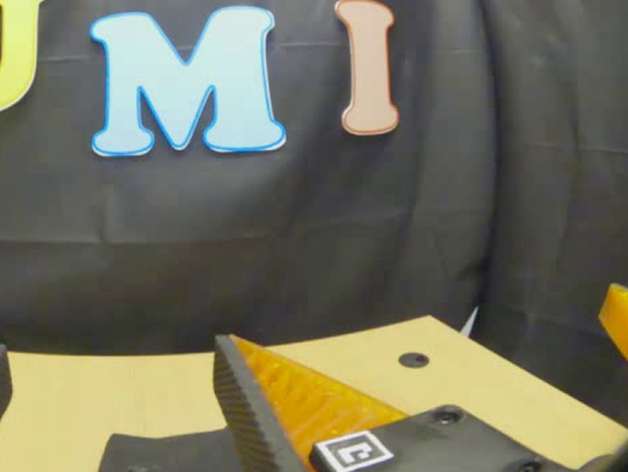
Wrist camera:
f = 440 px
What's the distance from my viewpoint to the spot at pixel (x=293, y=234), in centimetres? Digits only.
89.4
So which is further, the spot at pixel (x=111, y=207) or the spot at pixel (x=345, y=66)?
spot at pixel (x=345, y=66)
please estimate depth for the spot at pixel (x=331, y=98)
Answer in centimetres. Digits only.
87.1
